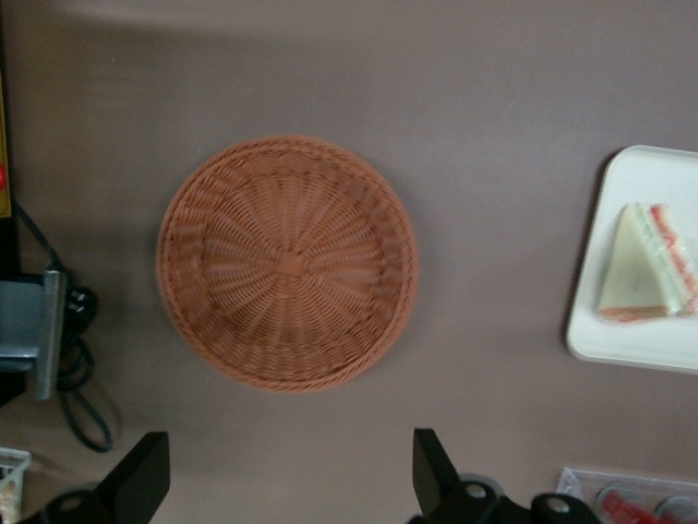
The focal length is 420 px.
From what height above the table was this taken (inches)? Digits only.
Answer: 20.4
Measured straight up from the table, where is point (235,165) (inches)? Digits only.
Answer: 1.8
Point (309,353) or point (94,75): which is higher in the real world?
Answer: point (309,353)
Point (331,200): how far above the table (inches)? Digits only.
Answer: 0.6
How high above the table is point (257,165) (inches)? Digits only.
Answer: 1.3
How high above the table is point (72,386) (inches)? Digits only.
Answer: 0.7
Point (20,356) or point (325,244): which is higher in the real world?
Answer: point (20,356)
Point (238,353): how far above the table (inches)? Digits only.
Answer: 1.4
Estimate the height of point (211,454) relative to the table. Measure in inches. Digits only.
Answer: 0.0
